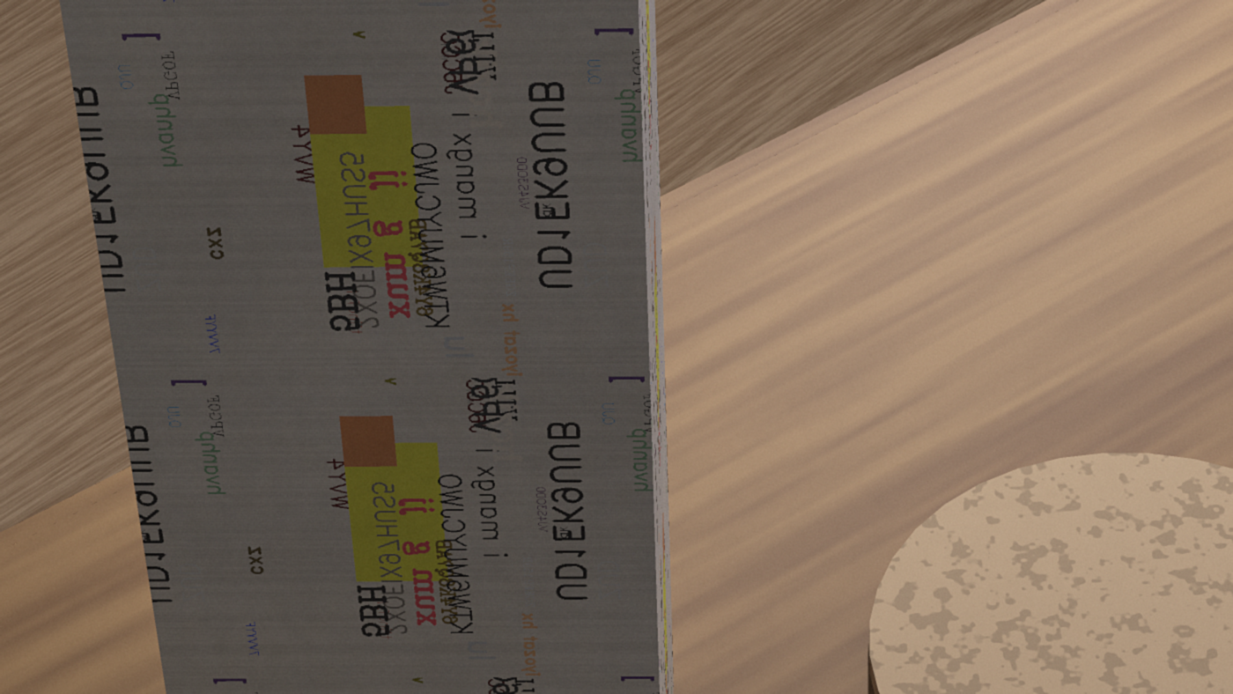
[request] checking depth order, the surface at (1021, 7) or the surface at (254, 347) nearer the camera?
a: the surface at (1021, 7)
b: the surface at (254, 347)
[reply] b
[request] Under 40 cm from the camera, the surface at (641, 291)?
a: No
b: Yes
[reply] a
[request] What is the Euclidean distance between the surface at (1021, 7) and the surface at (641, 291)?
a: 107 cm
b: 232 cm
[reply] b
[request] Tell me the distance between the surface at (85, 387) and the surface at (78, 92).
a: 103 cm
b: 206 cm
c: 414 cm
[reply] b
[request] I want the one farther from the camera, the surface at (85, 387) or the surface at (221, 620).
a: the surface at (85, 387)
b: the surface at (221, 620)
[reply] a
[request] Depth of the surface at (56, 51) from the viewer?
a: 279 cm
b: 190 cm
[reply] a
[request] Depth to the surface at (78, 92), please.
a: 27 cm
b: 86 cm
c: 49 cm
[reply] c
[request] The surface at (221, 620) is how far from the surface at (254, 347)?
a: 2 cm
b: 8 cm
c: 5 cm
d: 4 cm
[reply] c
